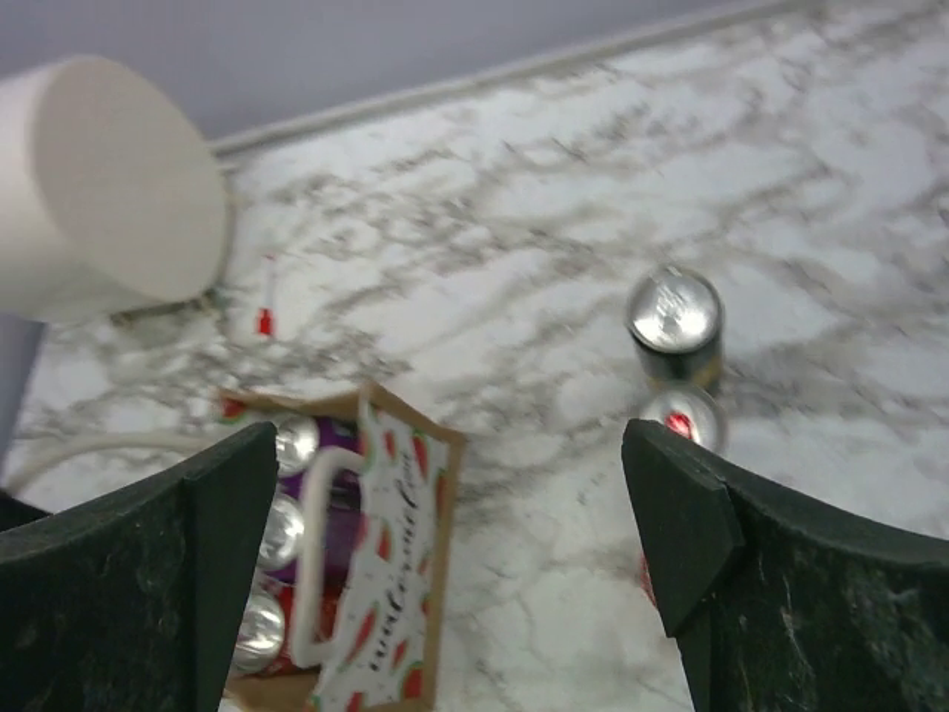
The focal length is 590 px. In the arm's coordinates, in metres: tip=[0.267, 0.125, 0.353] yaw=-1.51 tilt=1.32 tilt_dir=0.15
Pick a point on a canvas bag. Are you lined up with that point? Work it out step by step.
Canvas bag: pixel (395, 586)
Where the gripper would land if lowered straight down: (617, 553)
Gap right in the image: about -0.137 m
Gap up in the image: about -0.024 m
Image right, in the arm's axes = (cos(yaw), sin(yaw)) = (cos(-1.51), sin(-1.51)) = (0.061, -0.998)
Image up, in the arm's axes = (-sin(yaw), cos(yaw)) = (0.998, 0.061)
Move = gap right * image right + gap up * image up = -0.137 * (0.061, -0.998) + (-0.024) * (0.998, 0.061) = (-0.032, 0.135) m
Goal = tip + move = (0.267, 0.125) + (-0.032, 0.135) = (0.235, 0.260) m
Length of the move = sqrt((-0.032)^2 + 0.135^2) = 0.139 m
Lined up (within 0.02 m)? 0.139 >= 0.02, so no
